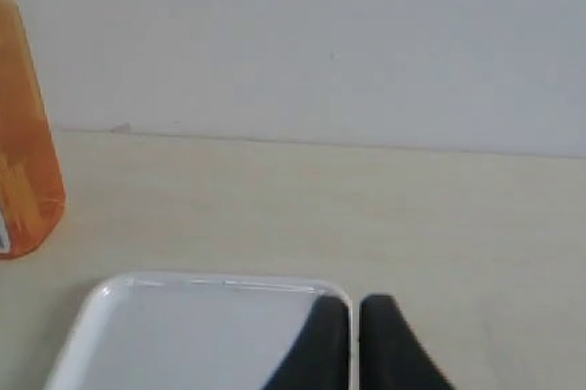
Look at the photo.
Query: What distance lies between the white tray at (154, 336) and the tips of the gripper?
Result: around 392 millimetres
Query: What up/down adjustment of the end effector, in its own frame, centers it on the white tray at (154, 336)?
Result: down by 207 millimetres
